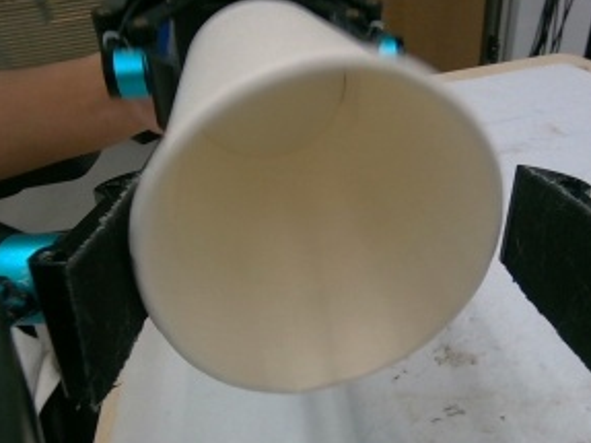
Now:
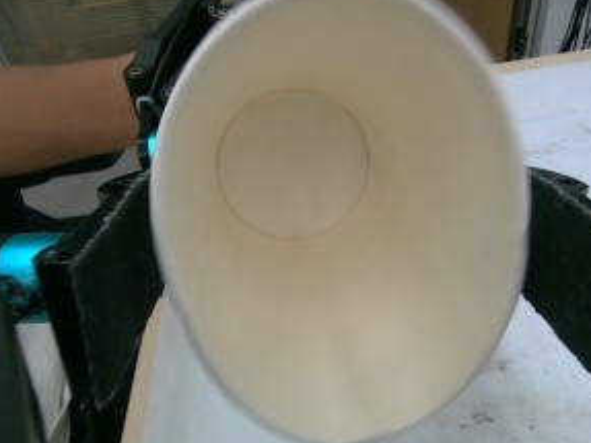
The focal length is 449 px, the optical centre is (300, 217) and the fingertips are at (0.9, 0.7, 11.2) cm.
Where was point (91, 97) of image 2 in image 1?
[62, 95]
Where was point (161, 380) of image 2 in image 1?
[132, 389]
